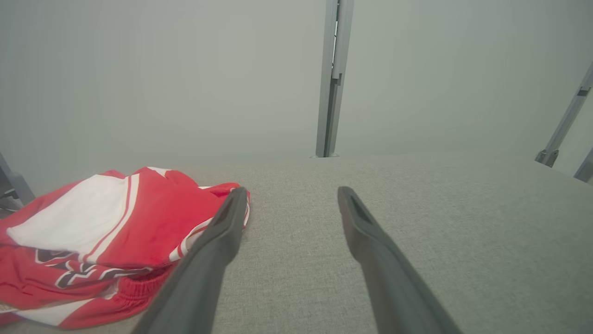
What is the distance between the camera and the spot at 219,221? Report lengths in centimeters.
Somewhere near 8.4 centimeters.
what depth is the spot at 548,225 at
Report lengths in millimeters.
278 millimeters from the camera.
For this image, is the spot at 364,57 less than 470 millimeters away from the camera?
No.
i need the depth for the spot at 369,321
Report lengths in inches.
Around 7.1 inches.
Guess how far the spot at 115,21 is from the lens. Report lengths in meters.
The spot at 115,21 sits about 0.517 meters away.
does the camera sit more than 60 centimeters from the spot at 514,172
No.
